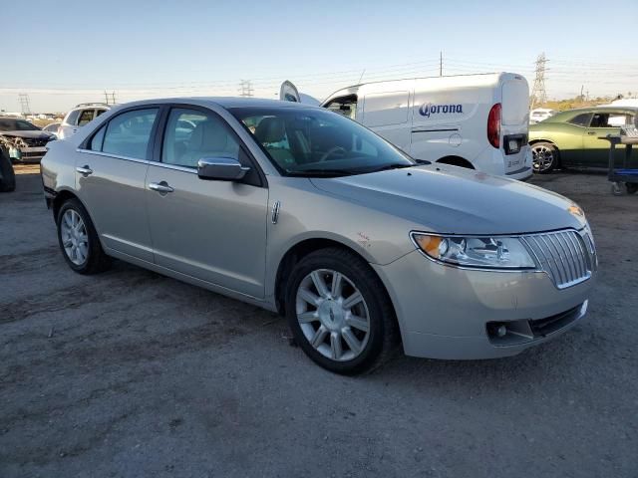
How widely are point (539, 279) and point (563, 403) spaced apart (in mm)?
693

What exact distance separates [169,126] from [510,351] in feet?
9.36

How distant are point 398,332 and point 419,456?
2.19 feet

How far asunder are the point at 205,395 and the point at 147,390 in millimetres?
339

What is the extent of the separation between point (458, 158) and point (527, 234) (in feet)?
16.2

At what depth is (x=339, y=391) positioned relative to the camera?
9.51ft

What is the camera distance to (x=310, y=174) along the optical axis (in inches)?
130

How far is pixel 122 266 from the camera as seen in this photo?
5215 mm

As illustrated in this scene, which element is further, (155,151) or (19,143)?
(19,143)

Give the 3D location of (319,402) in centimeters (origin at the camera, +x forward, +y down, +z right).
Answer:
(280, 87, 0)

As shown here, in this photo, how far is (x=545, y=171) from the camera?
482 inches

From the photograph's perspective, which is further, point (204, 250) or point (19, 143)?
point (19, 143)

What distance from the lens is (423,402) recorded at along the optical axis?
2.81m

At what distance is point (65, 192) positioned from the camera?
493cm

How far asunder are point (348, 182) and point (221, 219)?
896 mm

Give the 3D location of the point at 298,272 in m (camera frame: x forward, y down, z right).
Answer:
(3.12, 0.20, -0.12)

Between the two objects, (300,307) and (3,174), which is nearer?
(300,307)

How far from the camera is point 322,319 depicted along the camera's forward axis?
309 cm

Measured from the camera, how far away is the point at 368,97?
324 inches

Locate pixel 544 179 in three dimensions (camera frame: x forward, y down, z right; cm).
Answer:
(1129, -126, 481)

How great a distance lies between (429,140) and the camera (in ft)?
25.0

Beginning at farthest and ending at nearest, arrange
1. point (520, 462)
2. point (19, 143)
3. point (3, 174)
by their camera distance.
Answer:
1. point (19, 143)
2. point (3, 174)
3. point (520, 462)

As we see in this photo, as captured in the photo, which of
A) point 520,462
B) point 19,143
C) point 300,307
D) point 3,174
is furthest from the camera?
point 19,143
